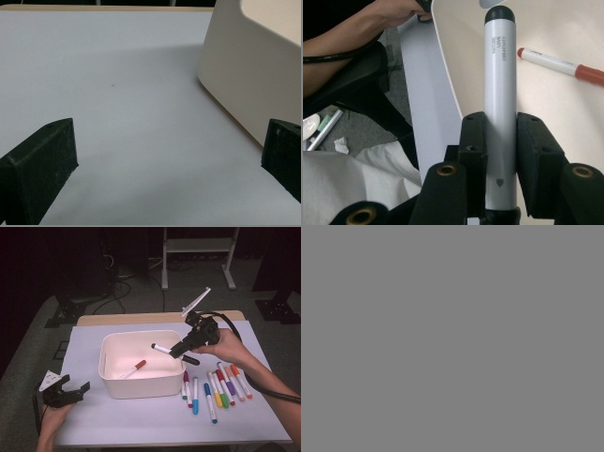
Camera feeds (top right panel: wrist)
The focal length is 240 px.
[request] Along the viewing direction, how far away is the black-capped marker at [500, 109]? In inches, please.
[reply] approximately 3.7 in
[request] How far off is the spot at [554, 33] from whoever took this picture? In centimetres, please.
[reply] approximately 33.1 cm
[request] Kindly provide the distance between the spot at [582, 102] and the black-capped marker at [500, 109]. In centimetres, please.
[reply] approximately 23.5 cm
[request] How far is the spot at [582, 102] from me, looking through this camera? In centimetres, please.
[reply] approximately 28.2 cm
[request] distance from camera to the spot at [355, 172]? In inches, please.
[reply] approximately 17.6 in
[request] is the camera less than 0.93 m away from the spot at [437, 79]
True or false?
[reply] true
